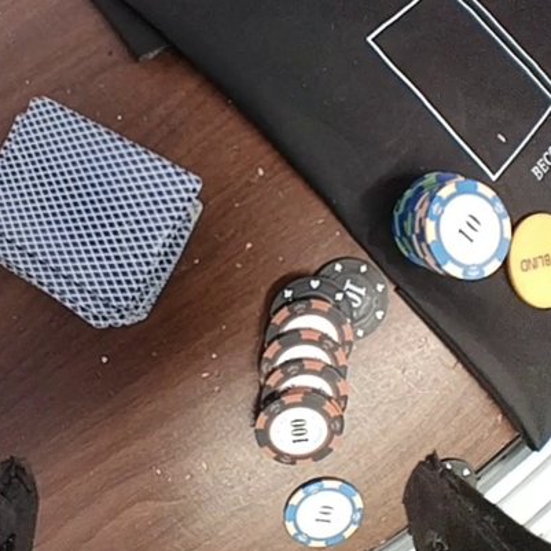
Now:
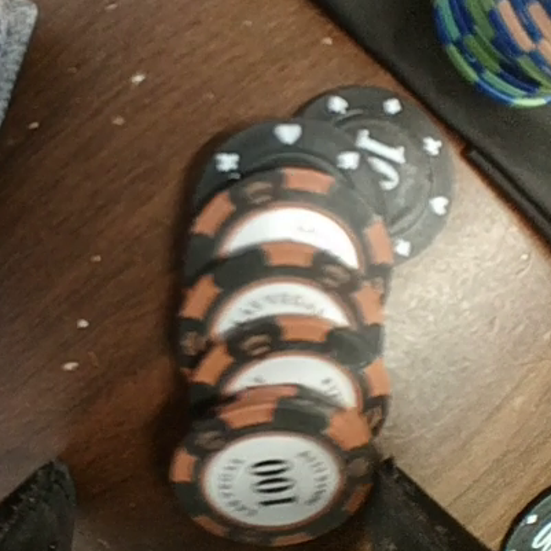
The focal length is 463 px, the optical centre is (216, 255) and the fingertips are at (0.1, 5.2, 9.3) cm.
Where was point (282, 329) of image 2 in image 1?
[304, 364]
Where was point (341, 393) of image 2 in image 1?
[326, 391]
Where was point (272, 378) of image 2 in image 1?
[299, 384]
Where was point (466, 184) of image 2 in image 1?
[395, 305]
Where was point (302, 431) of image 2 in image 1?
[313, 406]
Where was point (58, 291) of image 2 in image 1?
[203, 340]
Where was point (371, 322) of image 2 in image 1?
[342, 364]
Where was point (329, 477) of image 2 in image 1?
[323, 429]
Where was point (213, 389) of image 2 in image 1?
[273, 388]
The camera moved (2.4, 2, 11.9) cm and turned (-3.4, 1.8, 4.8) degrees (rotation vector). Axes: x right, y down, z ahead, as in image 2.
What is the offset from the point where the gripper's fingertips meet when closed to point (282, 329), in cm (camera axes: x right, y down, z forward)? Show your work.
Match in image 1: (304, 364)
Lens distortion: too large to triangulate
Estimated depth ~ 8.0 cm
Right of the camera = (x - centre x) * depth / focal length = (282 - 216) * 8.0 / 463 = 1.1 cm
Down from the camera = (y - centre y) * depth / focal length = (329 - 255) * 8.0 / 463 = 1.3 cm
Offset = (right, down, depth) - fingertips = (1.1, 1.3, 8.0) - (0.1, 5.2, 9.3) = (1.0, -3.9, -1.3) cm
If I closed now, would that point be between the fingertips? no
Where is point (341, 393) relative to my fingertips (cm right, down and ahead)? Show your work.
Match in image 1: (326, 391)
Lens distortion: too large to triangulate
Estimated depth ~ 7.7 cm
Right of the camera ~ 2.2 cm
Down from the camera ~ 2.4 cm
Offset = (right, down, depth) - fingertips = (2.2, 2.4, 7.7) - (0.1, 5.2, 9.3) = (2.1, -2.8, -1.6) cm
If I closed now, would that point be between the fingertips? no
